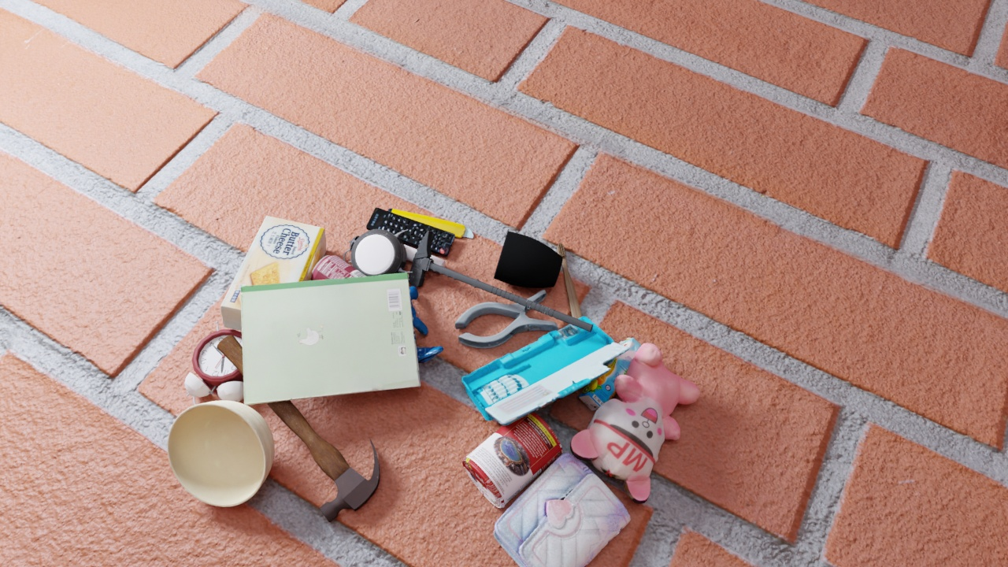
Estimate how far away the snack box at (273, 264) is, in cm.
116.9
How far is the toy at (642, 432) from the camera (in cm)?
104.7
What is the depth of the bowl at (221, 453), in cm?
102.0
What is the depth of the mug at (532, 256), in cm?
121.1
